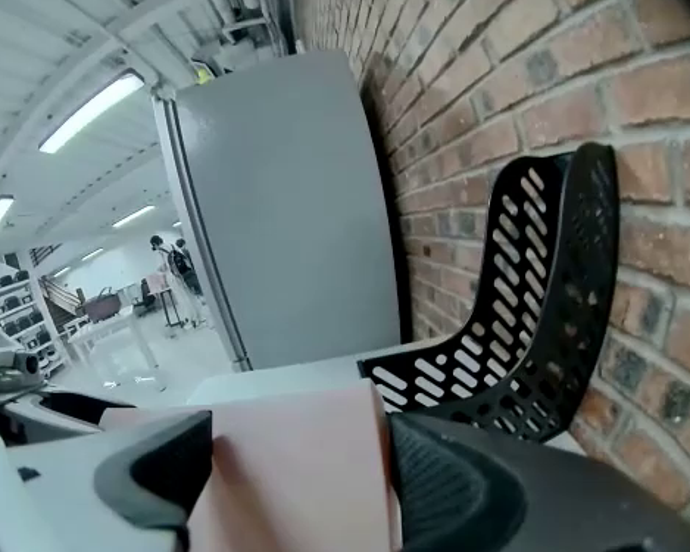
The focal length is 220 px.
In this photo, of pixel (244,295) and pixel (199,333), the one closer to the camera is pixel (244,295).
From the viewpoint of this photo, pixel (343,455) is 0.09 m away.
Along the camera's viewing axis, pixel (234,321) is 0.58 m out.
